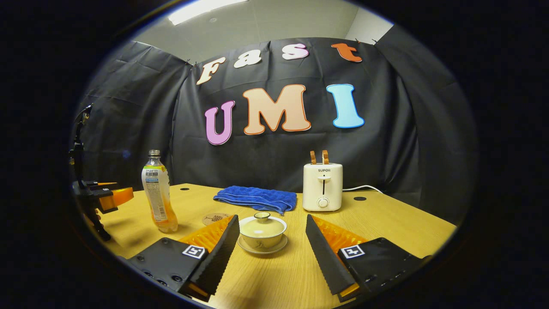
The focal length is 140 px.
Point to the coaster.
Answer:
[213,219]

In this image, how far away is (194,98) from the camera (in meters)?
0.878

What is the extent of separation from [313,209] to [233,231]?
13.75 inches

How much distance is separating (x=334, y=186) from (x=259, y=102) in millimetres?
682

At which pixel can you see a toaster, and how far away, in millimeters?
(322,186), 400 millimeters

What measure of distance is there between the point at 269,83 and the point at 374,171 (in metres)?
0.850

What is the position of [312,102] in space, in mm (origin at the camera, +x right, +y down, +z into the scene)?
(218, -363, 725)

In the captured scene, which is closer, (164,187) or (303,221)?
(164,187)

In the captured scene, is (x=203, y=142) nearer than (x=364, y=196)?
No

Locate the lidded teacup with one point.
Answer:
(262, 231)

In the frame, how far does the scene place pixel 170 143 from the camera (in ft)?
2.903

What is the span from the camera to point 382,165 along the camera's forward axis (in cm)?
55.0

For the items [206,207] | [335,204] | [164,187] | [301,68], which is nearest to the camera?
[164,187]

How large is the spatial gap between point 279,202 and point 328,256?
0.411 meters

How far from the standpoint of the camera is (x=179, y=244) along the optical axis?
6.1cm

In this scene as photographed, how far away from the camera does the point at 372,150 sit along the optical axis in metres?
0.571

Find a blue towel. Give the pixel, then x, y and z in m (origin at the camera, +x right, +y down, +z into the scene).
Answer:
(257, 198), at (-0.065, 0.173, 0.493)

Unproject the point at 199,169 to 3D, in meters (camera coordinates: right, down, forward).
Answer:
(-0.524, 0.096, 0.854)

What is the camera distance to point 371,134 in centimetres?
57.4

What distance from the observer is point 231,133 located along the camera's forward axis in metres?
0.824

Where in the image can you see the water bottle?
(159, 193)

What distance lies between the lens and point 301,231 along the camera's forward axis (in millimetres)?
290
